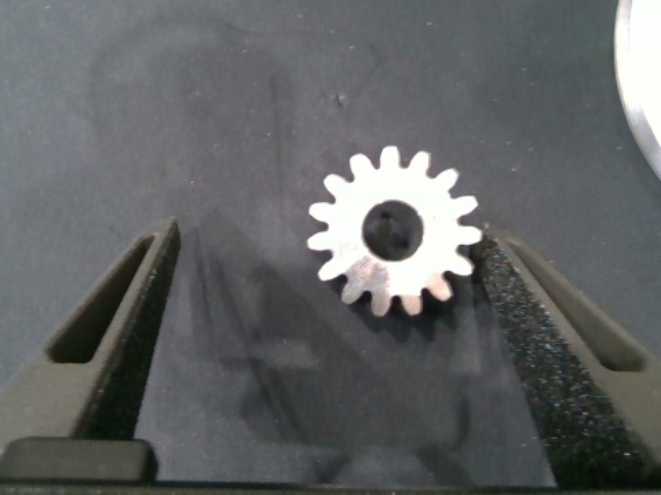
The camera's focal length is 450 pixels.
**depth from camera for the spot at <613, 359>
Use a full sentence.**
The image puts the spot at <613, 359> at a depth of 85 mm.

**Not the pixel distance, the real one: how far is the spot at <613, 359> from the spot at <208, 332>? Use a full sentence.**
The spot at <613, 359> and the spot at <208, 332> are 103 mm apart.

**Give me the range from the camera to the spot at <243, 24>. Tell me briefly.**
The scene depth at the spot at <243, 24> is 141 mm.

**What is the distance between the spot at <194, 338> and the spot at <489, 101>, measured point to point? Use a full sentence.**
Measured in 3D, the distance from the spot at <194, 338> to the spot at <489, 101> is 117 mm.

**camera to the spot at <194, 338> distance pls
Use a full sentence.**
The spot at <194, 338> lies at roughly 136 mm from the camera.

